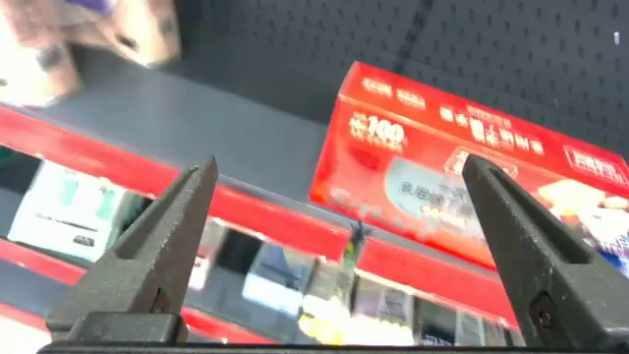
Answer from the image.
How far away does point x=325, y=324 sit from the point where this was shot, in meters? About 0.620 m from the camera.
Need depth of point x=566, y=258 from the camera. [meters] It's about 0.083 m away.
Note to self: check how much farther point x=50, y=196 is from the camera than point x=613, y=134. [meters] Point x=50, y=196 is farther by 0.183 m.
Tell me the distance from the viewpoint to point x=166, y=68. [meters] About 0.414 m.
